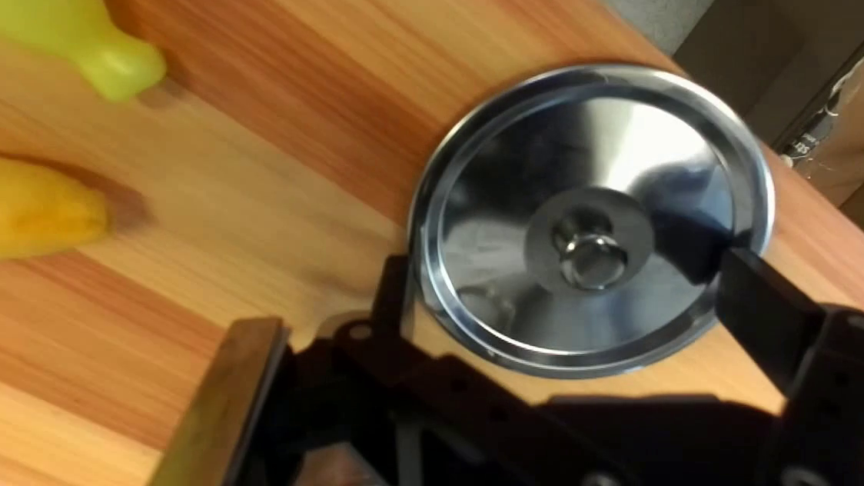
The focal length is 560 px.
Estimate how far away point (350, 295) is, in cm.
17.0
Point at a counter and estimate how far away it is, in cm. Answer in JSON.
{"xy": [288, 108], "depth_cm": 14.5}
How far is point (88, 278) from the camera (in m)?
0.165
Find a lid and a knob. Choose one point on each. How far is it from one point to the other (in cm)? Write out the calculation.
Lid: pixel (588, 171), depth ≈ 15.1 cm
Knob: pixel (593, 261), depth ≈ 15.5 cm
Offset across the image ≈ 2.5 cm
Depth offset = 15.5 − 15.1 = 0.4 cm
Straight-line distance = √(offset across the image² + depth offset²) = √(2.5² + 0.4²) = 2.5 cm
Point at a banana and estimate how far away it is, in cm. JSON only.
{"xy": [38, 1], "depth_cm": 11.3}
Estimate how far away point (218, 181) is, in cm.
15.3
